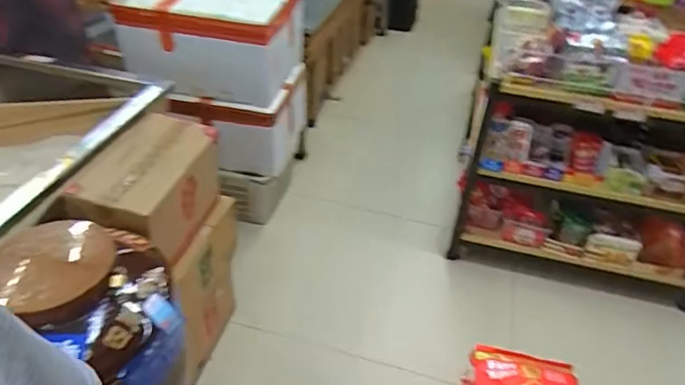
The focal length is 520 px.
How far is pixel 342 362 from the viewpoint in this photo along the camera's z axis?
188.5 cm

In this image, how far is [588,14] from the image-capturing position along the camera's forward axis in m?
2.20

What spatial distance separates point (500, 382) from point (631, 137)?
3.929 feet

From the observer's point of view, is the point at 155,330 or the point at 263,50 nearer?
the point at 155,330

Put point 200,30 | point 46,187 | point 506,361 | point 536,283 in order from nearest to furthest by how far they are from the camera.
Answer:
point 46,187
point 506,361
point 200,30
point 536,283

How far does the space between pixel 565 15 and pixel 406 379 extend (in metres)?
1.63

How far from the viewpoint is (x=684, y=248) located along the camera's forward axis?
2.17 meters

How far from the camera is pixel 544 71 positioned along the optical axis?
6.015 feet

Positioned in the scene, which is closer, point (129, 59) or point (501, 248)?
point (501, 248)

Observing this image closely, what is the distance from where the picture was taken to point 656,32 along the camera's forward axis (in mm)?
2085

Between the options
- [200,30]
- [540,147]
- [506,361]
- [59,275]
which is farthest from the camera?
[540,147]

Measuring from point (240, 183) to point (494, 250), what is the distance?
1132mm

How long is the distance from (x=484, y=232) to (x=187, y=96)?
1.34 m

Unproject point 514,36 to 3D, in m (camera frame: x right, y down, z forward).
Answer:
(0.634, -0.571, 1.901)

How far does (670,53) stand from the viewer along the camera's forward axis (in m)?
1.74

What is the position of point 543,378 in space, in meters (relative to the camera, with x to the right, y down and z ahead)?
(0.563, 0.522, 1.451)

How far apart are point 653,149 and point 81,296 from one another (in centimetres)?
210.6

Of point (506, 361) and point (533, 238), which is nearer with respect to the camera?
point (506, 361)

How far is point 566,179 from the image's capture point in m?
1.98

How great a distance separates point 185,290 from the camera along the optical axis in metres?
1.54

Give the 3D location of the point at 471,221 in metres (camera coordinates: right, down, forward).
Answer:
(0.548, 0.122, 2.192)

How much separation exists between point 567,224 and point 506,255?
11.32 inches

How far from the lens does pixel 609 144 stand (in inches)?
78.87
